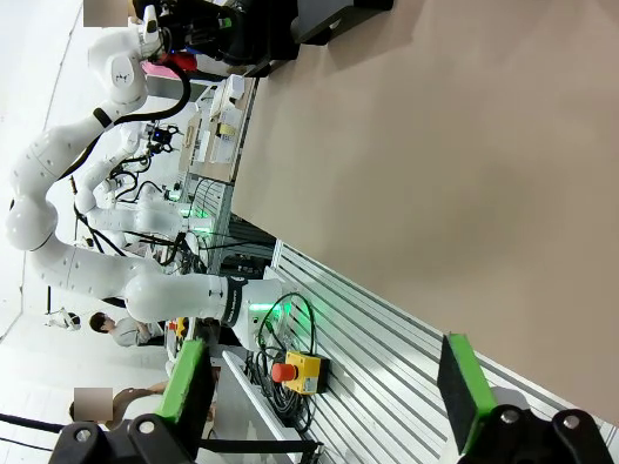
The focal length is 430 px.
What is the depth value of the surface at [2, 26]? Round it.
The depth is 155 inches.
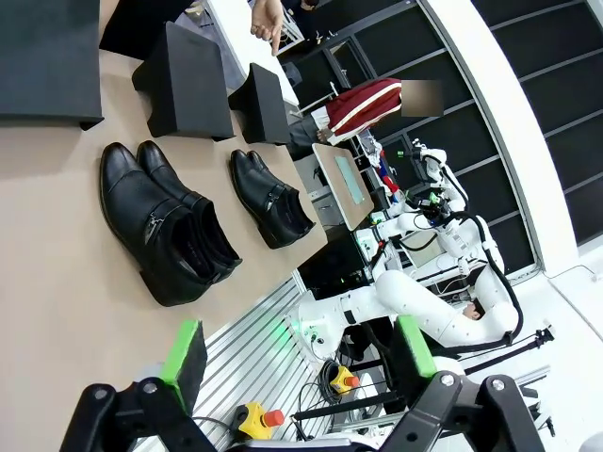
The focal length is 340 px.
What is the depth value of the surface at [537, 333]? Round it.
The depth is 23 inches.
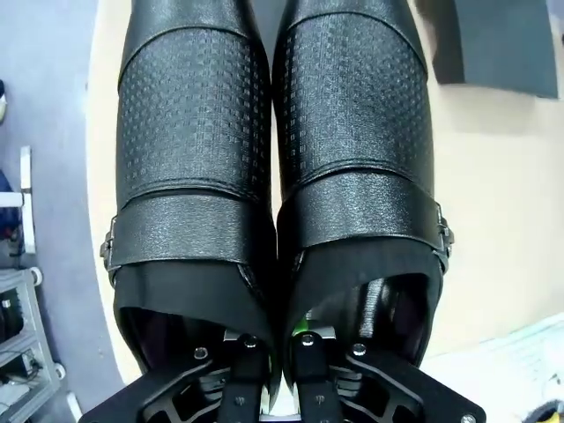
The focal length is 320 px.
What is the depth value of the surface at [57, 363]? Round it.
The depth is 49 inches.
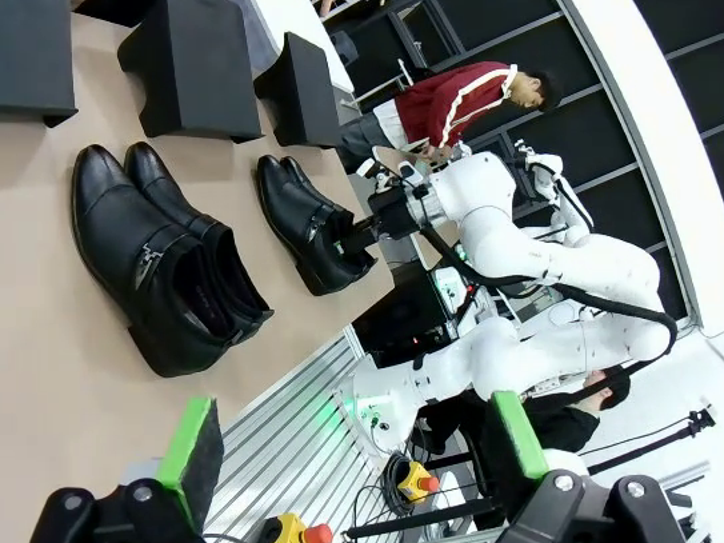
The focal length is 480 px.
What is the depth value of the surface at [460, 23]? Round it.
The depth is 163 inches.
